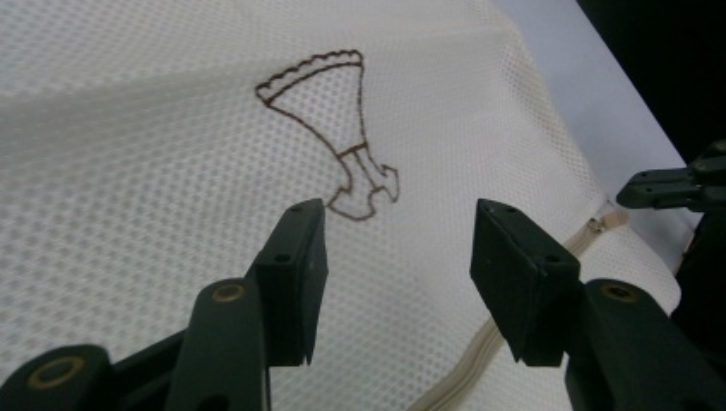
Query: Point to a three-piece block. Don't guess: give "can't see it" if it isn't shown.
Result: can't see it
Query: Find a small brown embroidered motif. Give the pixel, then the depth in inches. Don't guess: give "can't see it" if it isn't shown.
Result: (331, 129), 7.2 inches
